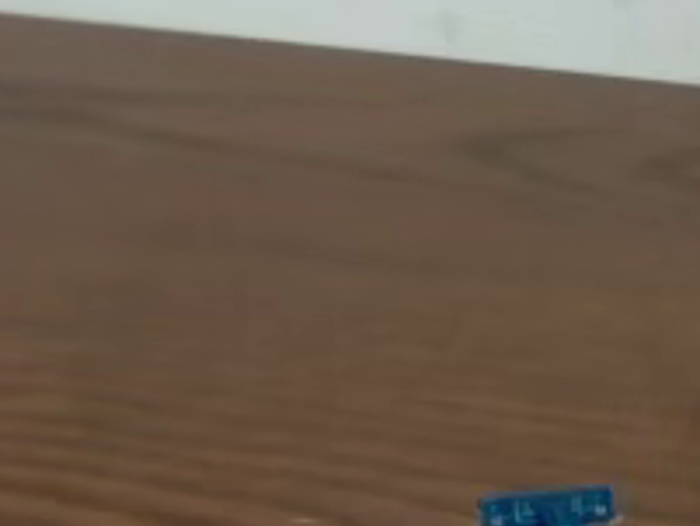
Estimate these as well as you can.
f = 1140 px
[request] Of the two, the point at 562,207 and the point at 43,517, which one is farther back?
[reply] The point at 562,207.
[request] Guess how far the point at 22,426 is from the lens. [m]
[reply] 0.380 metres.
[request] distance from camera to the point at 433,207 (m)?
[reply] 0.488 metres.
